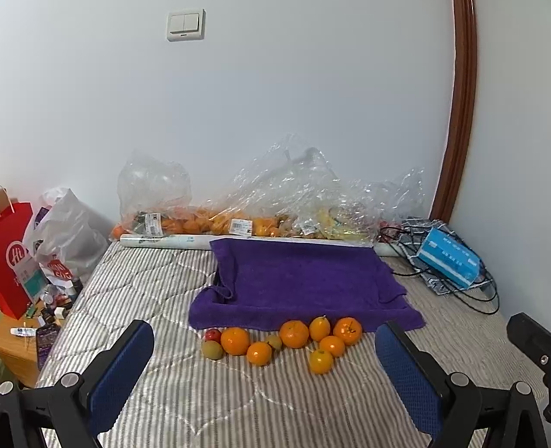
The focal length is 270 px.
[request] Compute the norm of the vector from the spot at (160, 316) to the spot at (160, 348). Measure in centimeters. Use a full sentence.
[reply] Measured in 3D, the distance from the spot at (160, 316) to the spot at (160, 348) is 6.9 cm.
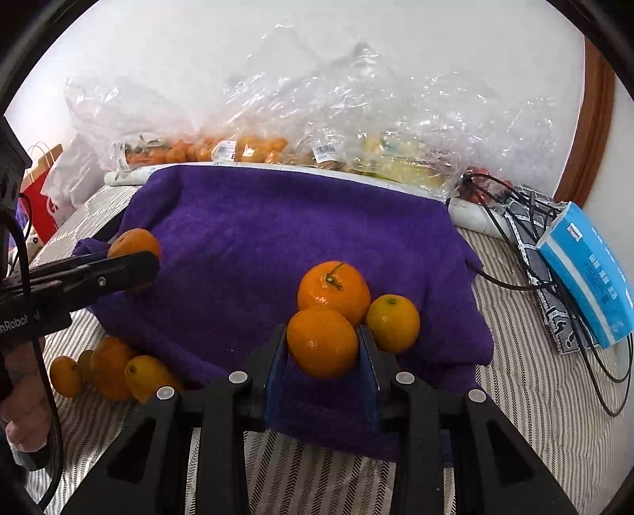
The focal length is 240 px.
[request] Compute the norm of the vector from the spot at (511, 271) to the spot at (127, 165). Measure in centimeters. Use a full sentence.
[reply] Measured in 3D, the distance from the spot at (511, 271) to the spot at (127, 165) is 57.0 cm.
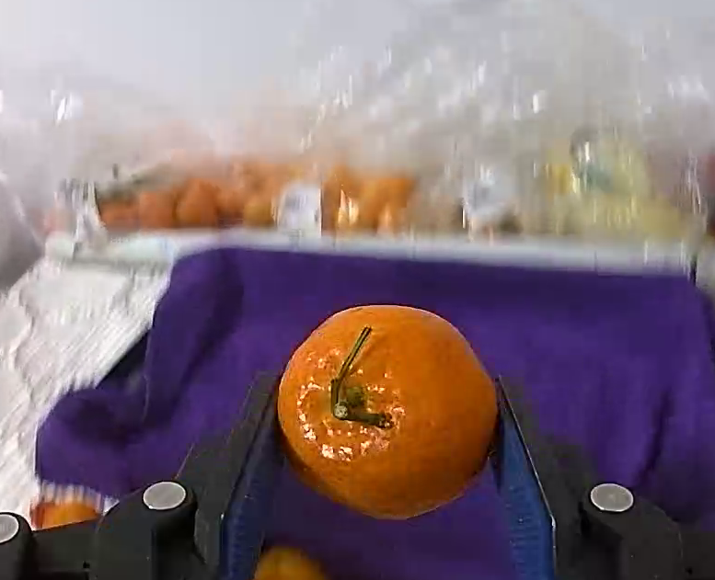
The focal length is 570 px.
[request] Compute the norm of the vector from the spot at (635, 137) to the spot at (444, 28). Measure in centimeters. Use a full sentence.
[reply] Measured in 3D, the distance from the spot at (635, 137) to the spot at (444, 28) is 17.8 cm.
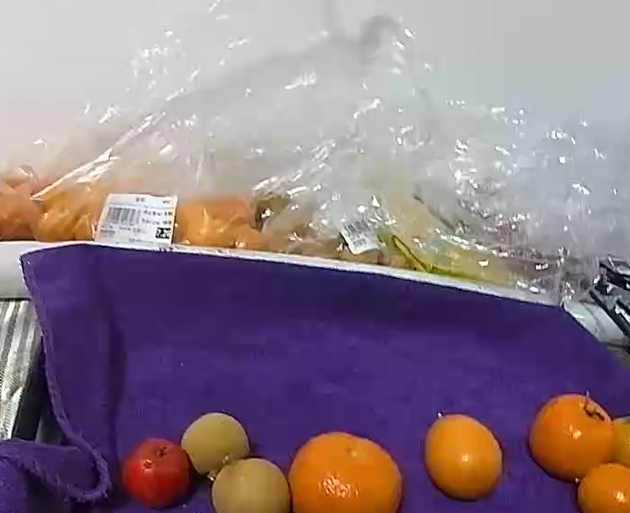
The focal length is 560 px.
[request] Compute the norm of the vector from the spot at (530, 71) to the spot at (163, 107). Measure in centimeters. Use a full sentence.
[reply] Measured in 3D, the distance from the spot at (530, 71) to the spot at (163, 107) is 35.6 cm.
